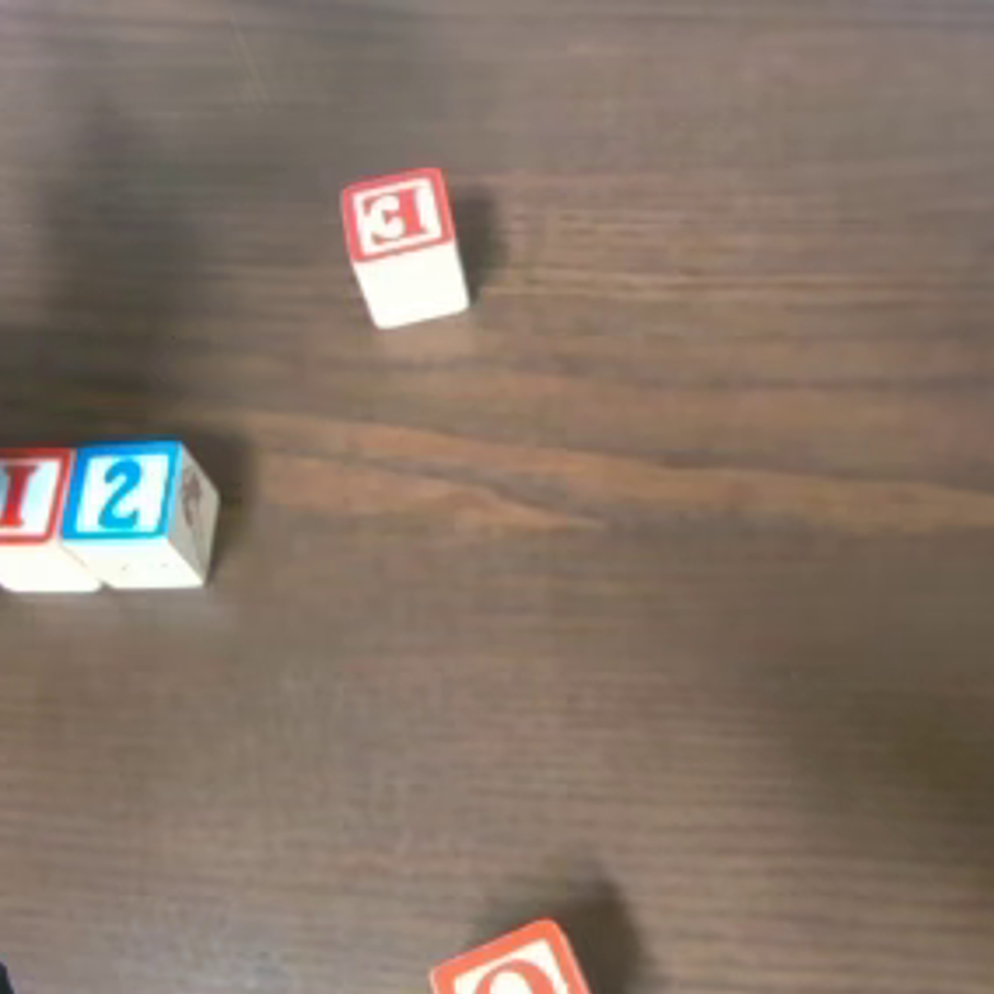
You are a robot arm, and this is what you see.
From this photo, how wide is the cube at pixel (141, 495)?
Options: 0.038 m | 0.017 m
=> 0.038 m
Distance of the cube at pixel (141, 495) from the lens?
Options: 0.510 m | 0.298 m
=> 0.298 m
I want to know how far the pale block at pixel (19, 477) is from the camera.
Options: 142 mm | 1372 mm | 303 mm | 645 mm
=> 303 mm
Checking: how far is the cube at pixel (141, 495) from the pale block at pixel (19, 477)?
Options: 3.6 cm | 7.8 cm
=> 3.6 cm
